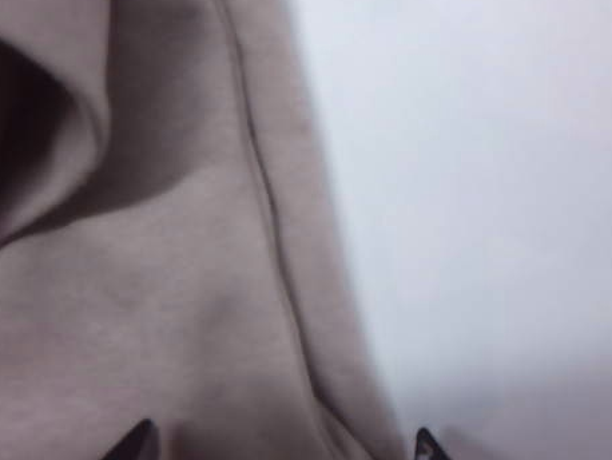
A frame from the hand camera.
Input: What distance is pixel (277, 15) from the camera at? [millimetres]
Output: Approx. 109 millimetres
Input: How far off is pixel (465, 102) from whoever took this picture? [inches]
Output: Approx. 4.0 inches
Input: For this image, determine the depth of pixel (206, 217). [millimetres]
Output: Approx. 113 millimetres
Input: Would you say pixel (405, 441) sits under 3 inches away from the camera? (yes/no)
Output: No
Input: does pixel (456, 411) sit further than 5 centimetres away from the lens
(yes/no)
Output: Yes
